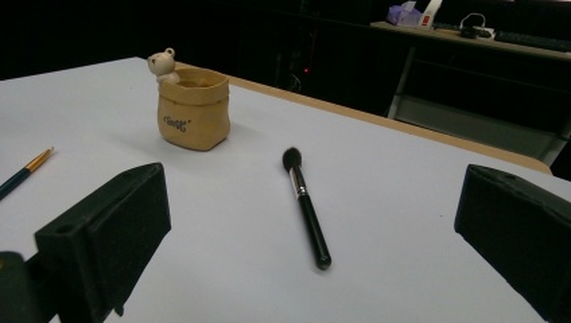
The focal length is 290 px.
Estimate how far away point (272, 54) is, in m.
1.636
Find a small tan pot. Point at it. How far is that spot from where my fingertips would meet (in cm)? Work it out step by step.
Where the fingertips would meet: at (307, 178), depth ≈ 11.2 cm
Small tan pot: at (193, 100), depth ≈ 30.6 cm
Ahead = object depth - fingertip depth = 30.6 - 11.2 = 19.4 cm
Right of the fingertips ≈ -10.5 cm
Down from the fingertips ≈ -7.1 cm
Straight-line distance = √(ahead² + right² + down²) = √(19.4² + (-10.5)² + (-7.1)²) = 23.2 cm
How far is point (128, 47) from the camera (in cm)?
134.0
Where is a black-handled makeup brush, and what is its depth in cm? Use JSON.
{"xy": [292, 155], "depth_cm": 31.2}
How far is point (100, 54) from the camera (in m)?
1.242
